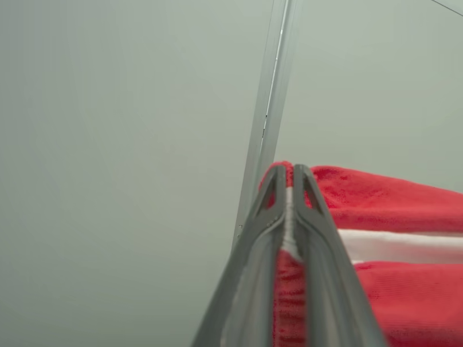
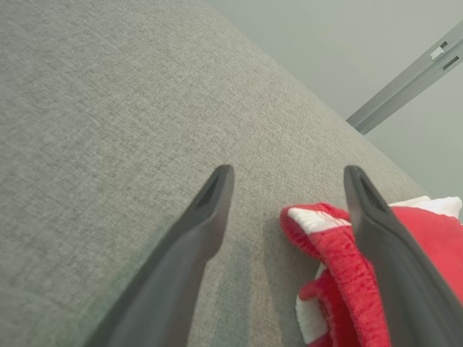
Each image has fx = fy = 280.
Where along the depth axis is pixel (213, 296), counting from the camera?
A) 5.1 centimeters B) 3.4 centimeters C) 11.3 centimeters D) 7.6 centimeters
C)
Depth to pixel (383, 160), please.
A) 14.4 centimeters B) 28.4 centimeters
B)
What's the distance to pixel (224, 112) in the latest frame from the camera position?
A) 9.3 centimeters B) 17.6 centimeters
B)
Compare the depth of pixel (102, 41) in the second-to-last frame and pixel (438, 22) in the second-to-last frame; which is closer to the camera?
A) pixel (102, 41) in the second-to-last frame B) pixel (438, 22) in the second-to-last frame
A)
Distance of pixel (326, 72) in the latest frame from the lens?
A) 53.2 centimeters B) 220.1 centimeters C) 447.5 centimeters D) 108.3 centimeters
A)
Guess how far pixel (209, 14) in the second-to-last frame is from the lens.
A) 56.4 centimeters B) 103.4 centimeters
A)
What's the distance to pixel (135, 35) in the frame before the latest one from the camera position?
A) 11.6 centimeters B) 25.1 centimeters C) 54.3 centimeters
C)
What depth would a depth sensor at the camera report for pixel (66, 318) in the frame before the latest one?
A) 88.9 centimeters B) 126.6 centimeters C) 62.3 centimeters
C)
